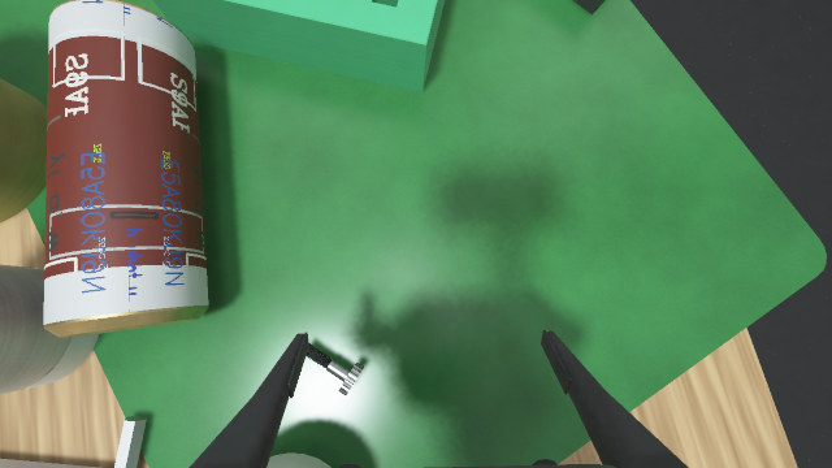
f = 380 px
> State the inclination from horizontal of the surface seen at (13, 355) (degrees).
Approx. 90°.
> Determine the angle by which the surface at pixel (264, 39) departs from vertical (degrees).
Approx. 0°.
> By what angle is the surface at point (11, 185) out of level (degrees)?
Approx. 90°.
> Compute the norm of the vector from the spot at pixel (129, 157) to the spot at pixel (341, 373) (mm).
Approx. 121 millimeters.
